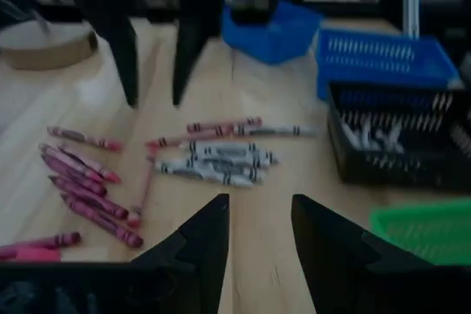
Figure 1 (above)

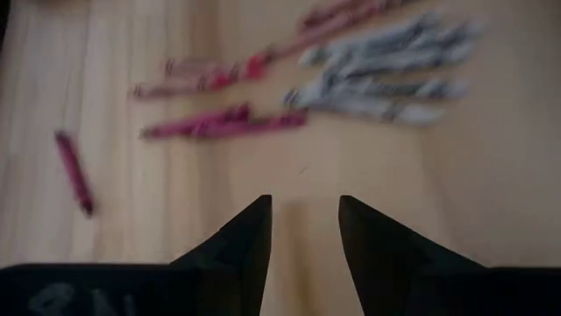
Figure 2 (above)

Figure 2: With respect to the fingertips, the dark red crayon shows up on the left side of the frame.
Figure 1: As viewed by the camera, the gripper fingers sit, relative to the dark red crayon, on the right.
